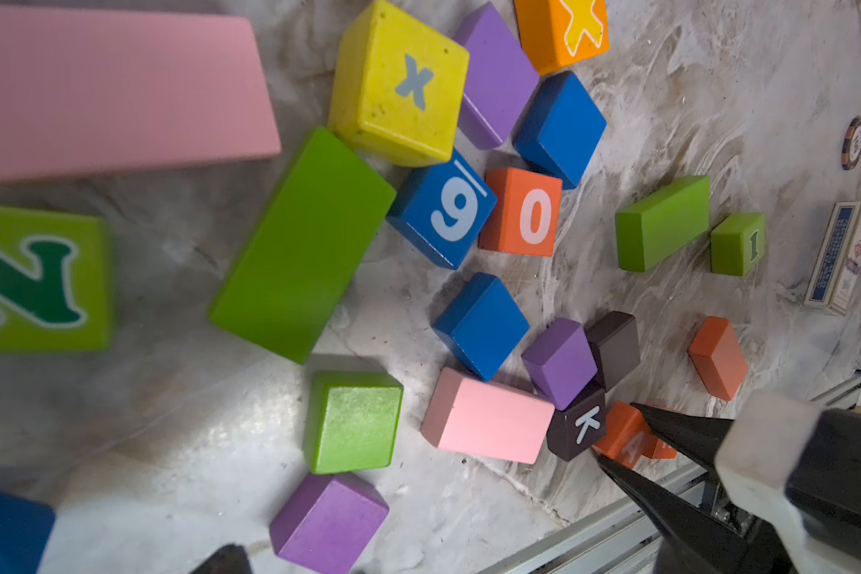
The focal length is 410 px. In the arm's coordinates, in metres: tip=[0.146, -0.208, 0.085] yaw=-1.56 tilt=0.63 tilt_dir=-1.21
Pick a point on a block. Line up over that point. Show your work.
Block: pixel (290, 276)
Where the gripper would land: (356, 443)
Offset right in the picture ≈ -0.017 m
Offset up in the picture ≈ 0.056 m
Picture right, in the arm's axes = (cos(yaw), sin(yaw)) = (cos(-1.56), sin(-1.56)) = (0.011, -1.000)
Picture up, in the arm's axes = (-sin(yaw), cos(yaw)) = (1.000, 0.011)
Move = offset right × picture right + offset up × picture up = -0.017 × (0.011, -1.000) + 0.056 × (1.000, 0.011) = (0.056, 0.018) m
New position = tip + move = (0.146, -0.208) + (0.056, 0.018) = (0.202, -0.190) m
Distance to move = √(0.056² + 0.018²) = 0.059 m
Lined up before the move (within 0.02 m)? 0.059 ≥ 0.02, so no
